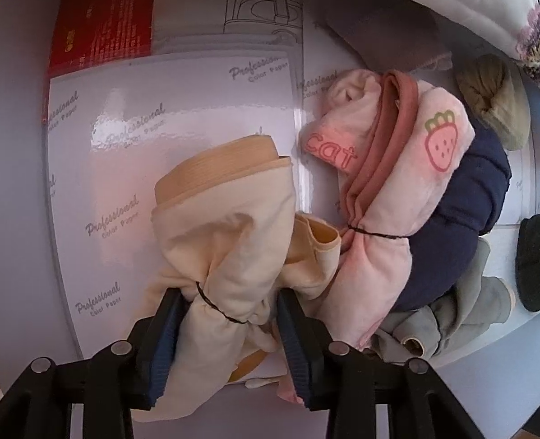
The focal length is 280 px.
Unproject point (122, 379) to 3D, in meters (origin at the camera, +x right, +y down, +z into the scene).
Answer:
(-0.039, 0.045, 0.060)

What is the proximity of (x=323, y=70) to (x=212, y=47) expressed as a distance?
8.1 cm

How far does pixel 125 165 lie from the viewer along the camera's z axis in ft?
0.534

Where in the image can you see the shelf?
(1, 159)

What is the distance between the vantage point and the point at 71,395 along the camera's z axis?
52 millimetres

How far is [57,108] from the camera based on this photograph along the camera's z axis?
0.145 metres

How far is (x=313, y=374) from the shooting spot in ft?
0.226

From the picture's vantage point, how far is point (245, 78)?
171 mm

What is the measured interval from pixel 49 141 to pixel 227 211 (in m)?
0.167

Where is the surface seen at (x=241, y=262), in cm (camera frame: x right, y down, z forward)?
(-0.9, 1.4, 8.8)

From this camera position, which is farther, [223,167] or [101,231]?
[101,231]

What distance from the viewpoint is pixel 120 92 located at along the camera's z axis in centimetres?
15.4

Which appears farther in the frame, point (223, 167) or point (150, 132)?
point (150, 132)

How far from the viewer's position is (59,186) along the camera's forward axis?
0.507 feet

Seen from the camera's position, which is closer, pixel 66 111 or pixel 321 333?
pixel 321 333

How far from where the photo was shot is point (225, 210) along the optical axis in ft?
0.283

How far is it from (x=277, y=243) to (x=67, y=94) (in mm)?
183

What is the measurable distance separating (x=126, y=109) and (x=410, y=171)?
172 mm
